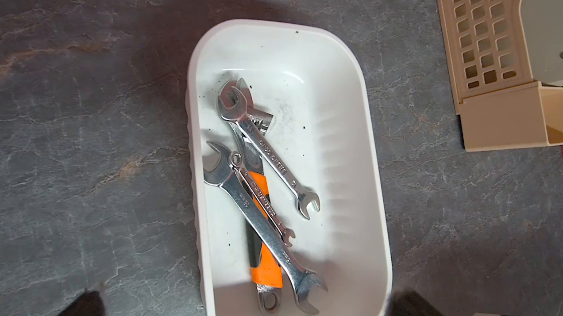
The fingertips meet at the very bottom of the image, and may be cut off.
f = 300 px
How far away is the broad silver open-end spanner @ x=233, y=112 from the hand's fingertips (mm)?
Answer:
186mm.
